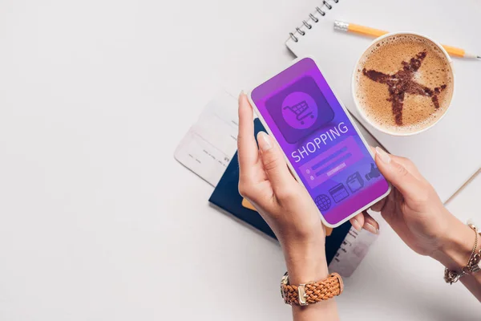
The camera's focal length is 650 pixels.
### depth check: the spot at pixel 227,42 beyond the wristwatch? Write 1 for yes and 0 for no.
1

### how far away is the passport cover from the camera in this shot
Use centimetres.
63.1 centimeters

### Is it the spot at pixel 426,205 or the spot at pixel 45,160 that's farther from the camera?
the spot at pixel 45,160

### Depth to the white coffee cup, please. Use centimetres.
56.5 centimeters

